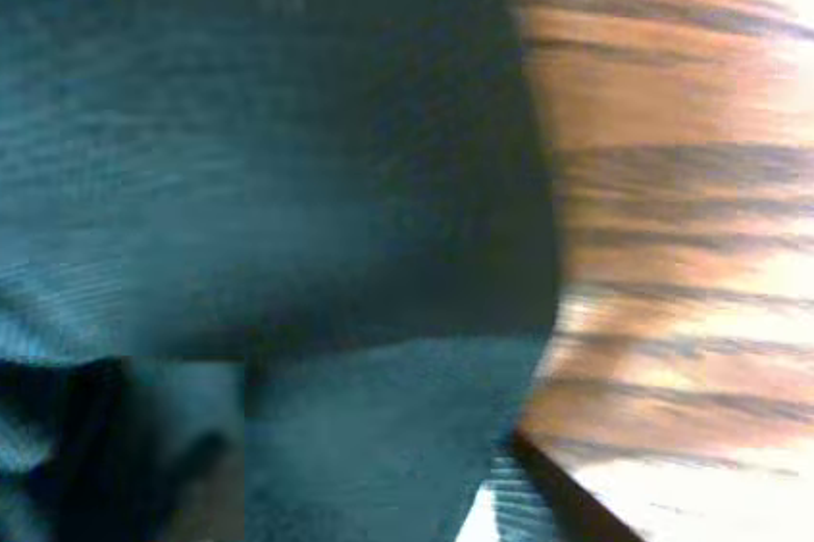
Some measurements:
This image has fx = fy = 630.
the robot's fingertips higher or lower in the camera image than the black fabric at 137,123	Lower
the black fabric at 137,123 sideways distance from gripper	Left by 2.4 cm
